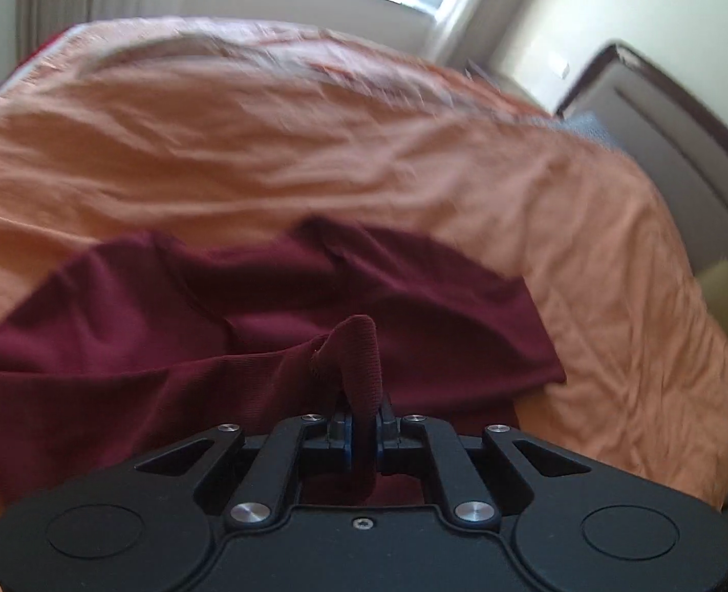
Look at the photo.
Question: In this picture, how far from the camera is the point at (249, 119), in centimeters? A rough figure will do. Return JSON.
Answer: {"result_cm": 40}

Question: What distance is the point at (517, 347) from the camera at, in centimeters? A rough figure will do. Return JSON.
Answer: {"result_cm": 35}

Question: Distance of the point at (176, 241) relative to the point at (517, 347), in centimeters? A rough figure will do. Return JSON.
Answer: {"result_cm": 33}

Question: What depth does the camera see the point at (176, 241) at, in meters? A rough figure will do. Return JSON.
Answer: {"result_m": 0.30}

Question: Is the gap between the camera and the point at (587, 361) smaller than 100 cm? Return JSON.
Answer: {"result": true}

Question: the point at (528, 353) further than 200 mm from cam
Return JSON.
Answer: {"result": true}

